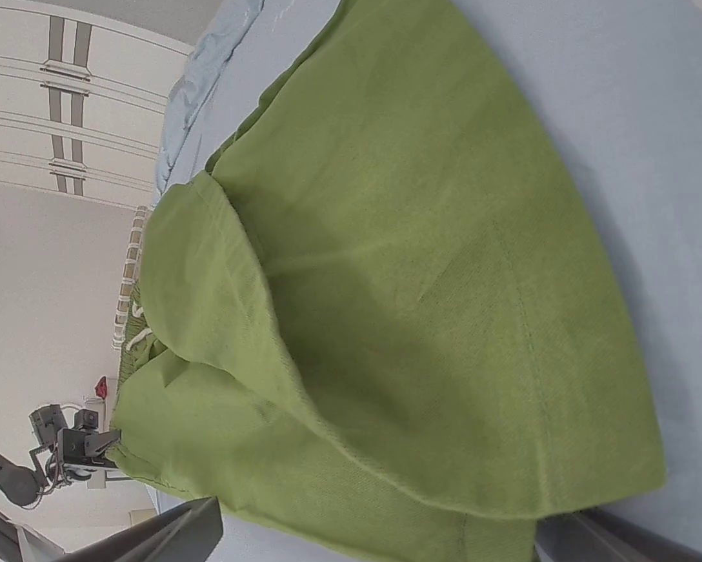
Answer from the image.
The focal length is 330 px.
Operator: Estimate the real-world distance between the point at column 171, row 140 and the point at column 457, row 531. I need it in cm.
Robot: My estimate is 117.0 cm.
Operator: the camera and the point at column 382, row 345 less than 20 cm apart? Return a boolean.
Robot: true
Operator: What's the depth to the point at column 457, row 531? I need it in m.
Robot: 0.070 m.
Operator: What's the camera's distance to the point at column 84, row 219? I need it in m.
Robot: Roughly 2.195 m.
